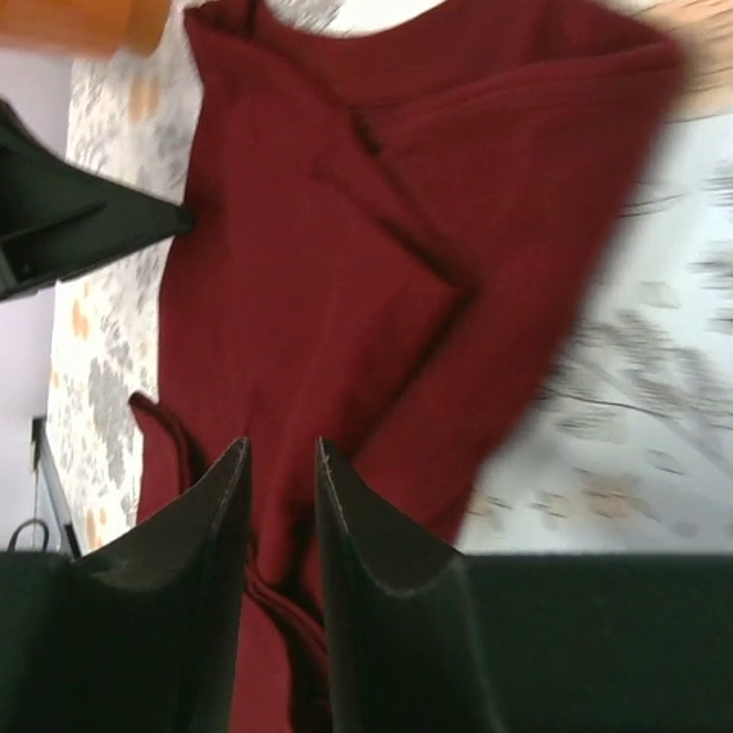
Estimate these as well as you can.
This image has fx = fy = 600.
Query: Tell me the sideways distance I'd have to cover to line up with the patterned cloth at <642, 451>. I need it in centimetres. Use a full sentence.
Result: The horizontal offset in the image from the tool tip to the patterned cloth at <642, 451> is 8.3 cm to the right.
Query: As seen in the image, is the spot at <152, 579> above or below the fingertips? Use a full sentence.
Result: The spot at <152, 579> appears below the fingertips in the image.
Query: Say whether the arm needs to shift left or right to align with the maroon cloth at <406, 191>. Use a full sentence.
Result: Aligning the TCP with the maroon cloth at <406, 191> requires a shift to the right.
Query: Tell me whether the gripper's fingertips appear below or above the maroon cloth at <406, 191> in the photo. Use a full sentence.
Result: The gripper's fingertips appear below the maroon cloth at <406, 191> in the photo.
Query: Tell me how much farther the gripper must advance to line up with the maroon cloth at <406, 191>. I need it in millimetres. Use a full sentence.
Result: In the pointing direction, the distance still to close between the jaws and the maroon cloth at <406, 191> is 91 mm.
